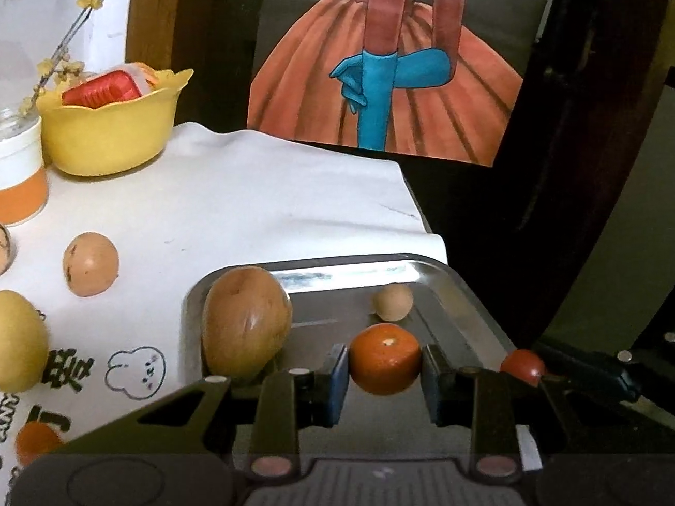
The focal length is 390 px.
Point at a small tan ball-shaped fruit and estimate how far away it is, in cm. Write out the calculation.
Location: (393, 301)
Endpoints: (373, 302), (413, 302)
Size in pixels = 413 - 373 = 40 px
Physical size ~ 2.8 cm
Distance from the camera = focal length * physical size / size in pixels = 390 * 2.8 / 40 = 27.3 cm
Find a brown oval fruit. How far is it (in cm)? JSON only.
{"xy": [246, 313], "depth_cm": 19.2}
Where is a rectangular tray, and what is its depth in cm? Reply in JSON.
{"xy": [330, 292], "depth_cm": 28.2}
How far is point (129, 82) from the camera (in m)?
0.301
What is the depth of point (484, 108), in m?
0.823
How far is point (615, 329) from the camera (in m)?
0.667
